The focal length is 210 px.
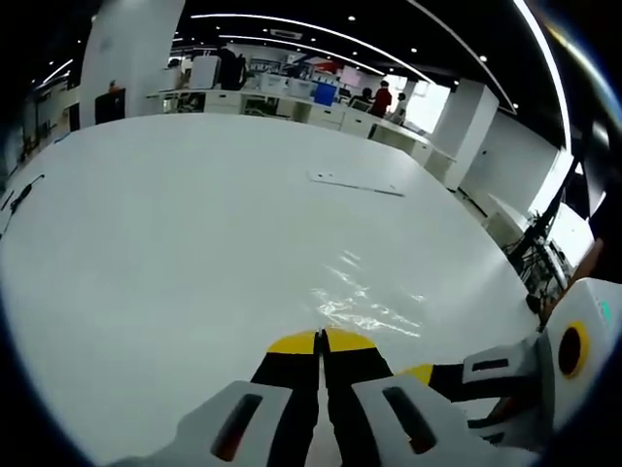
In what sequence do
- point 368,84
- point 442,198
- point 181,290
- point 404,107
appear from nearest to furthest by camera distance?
point 181,290 → point 442,198 → point 404,107 → point 368,84

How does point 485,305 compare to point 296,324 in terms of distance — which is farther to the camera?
point 485,305

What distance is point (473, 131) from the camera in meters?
2.905

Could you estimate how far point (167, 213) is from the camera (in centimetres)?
27.1

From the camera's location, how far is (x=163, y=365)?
0.128m

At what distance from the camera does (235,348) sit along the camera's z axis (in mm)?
173

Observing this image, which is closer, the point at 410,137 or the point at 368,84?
the point at 410,137

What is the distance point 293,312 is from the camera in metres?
0.224

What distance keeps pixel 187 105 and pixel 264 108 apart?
1784 mm

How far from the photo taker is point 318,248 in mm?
312

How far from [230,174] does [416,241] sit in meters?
0.424

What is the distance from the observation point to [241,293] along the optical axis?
223mm

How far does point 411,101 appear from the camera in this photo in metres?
4.781

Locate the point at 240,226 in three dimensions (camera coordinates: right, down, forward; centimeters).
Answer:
(-11.5, -1.1, 30.0)

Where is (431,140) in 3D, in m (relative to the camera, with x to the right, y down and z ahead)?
(2.719, -2.188, 3.934)

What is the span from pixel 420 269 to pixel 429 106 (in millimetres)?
6083

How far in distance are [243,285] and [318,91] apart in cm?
253.9
